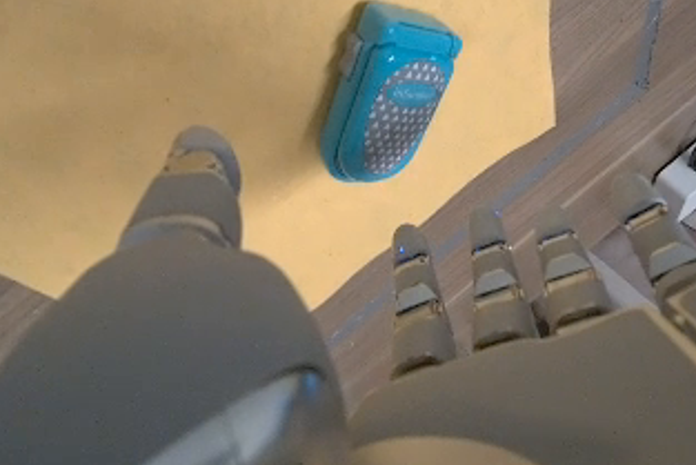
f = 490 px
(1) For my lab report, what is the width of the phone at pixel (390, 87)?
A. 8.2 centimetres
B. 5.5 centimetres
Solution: B
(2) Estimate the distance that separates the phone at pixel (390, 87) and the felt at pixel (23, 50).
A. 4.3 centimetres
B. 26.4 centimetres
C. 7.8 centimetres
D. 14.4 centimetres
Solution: D
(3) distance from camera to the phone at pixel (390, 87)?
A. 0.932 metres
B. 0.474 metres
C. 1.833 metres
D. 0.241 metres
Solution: D
